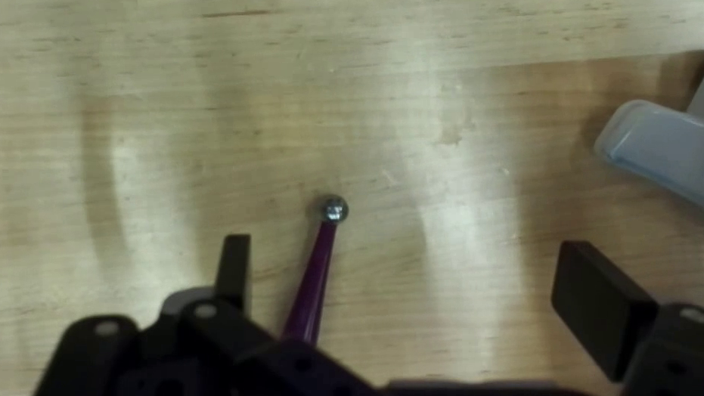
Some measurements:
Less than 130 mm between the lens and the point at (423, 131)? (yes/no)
No

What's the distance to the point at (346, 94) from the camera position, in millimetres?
Approximately 219 mm

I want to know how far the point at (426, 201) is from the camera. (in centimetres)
Approximately 22.7 cm

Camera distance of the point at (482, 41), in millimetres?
Approximately 227 mm

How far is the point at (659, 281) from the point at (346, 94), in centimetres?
Approximately 15.3 cm

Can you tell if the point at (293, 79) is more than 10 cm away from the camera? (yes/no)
Yes

